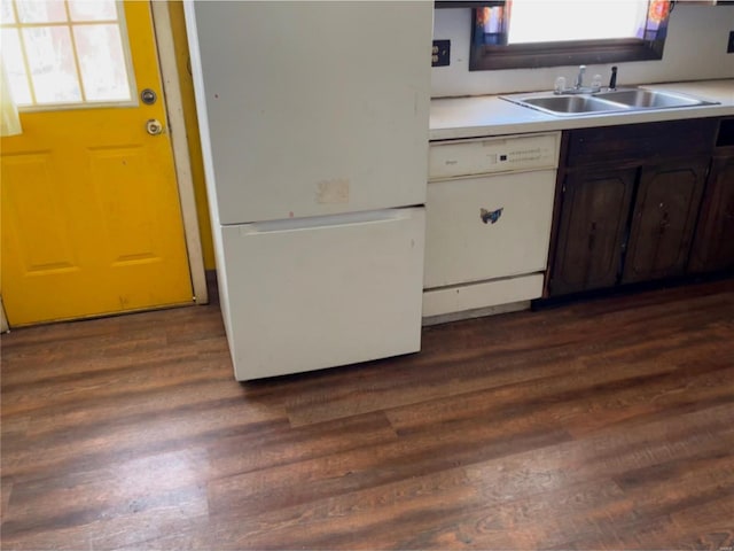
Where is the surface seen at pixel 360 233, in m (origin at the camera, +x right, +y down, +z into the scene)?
(-0.02, -0.15, 2.08)

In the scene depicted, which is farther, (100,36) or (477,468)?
(100,36)

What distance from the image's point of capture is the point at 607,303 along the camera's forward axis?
2.81m

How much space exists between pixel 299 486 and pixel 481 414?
683 millimetres

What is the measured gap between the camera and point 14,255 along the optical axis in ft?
8.32

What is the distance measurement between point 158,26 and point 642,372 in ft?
7.60

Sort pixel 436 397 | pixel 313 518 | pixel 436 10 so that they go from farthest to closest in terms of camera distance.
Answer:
pixel 436 10 → pixel 436 397 → pixel 313 518

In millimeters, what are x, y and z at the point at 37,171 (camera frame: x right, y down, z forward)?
(-1334, -420, 2424)

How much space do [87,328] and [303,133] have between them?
1.47 meters

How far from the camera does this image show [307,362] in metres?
2.25

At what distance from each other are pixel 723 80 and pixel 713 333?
151 cm

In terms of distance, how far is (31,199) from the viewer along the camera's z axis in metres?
2.46

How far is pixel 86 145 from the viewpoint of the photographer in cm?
244

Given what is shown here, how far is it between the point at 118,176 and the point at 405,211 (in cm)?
127

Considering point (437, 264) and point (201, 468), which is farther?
point (437, 264)

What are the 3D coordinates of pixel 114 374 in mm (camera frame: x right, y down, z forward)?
(-987, 387, 2340)

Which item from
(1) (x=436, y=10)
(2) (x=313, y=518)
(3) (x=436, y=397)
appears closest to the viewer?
(2) (x=313, y=518)

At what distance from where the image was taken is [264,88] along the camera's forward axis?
1.81 m

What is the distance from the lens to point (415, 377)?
7.56 feet

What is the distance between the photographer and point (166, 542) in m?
1.61

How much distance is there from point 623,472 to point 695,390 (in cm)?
59

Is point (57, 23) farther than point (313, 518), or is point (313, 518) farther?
point (57, 23)

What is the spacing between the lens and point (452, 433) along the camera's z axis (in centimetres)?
200
